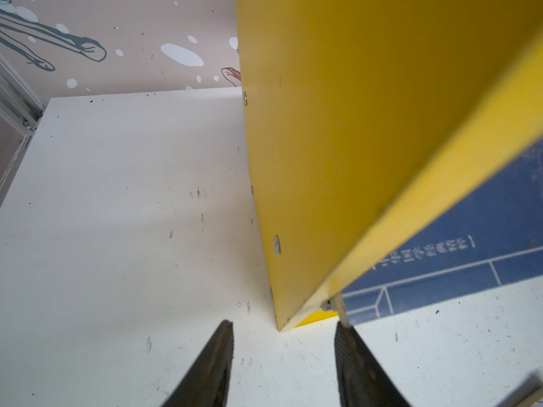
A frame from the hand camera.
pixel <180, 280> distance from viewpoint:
10.3 in.
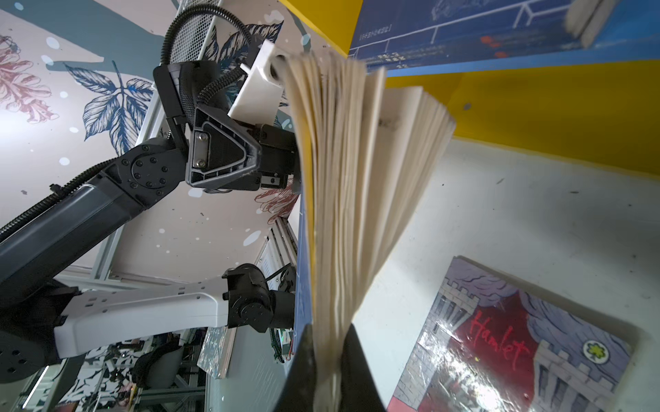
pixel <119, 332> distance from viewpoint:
12.3 in.
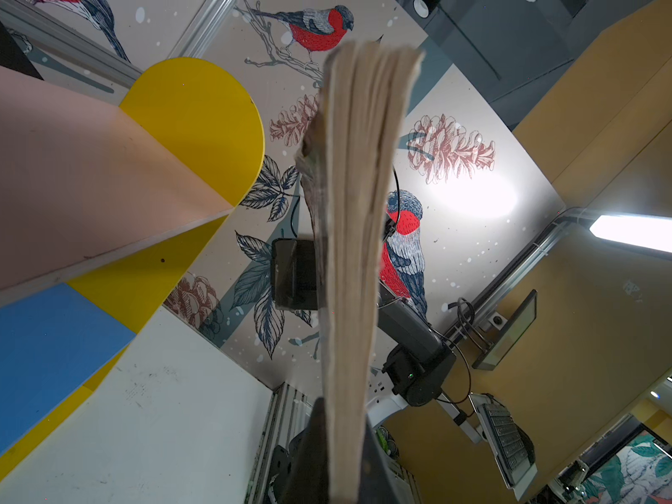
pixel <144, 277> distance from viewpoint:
17.7 in.
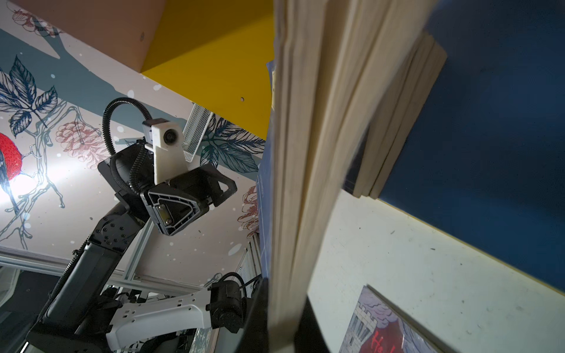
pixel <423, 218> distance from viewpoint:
5.5 in.
